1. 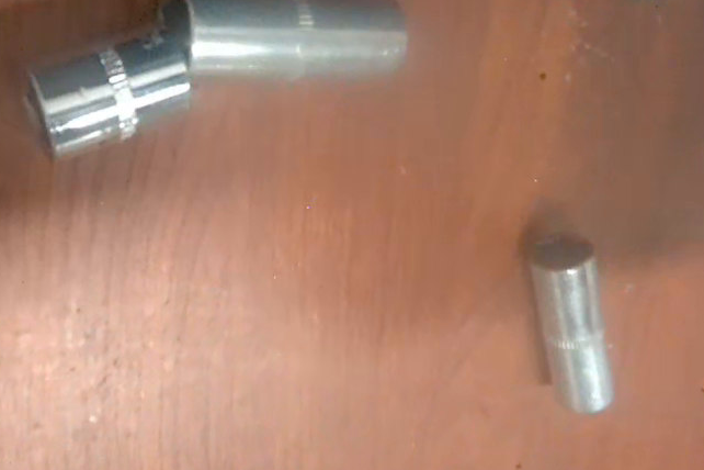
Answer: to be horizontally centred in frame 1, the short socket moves right.
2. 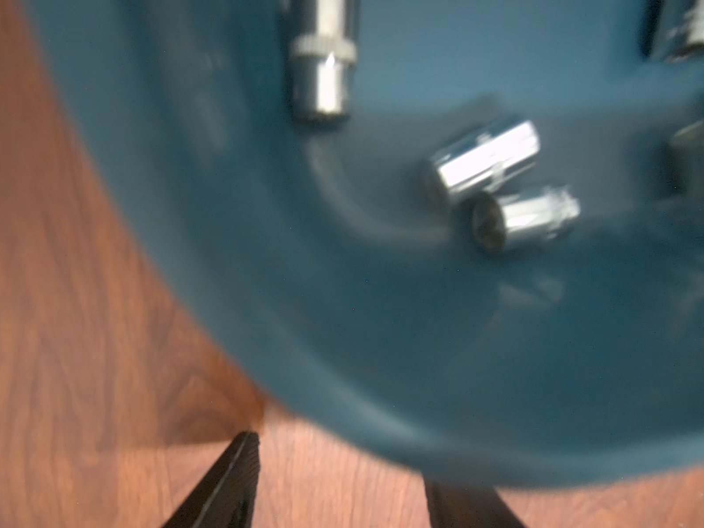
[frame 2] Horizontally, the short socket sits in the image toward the right.
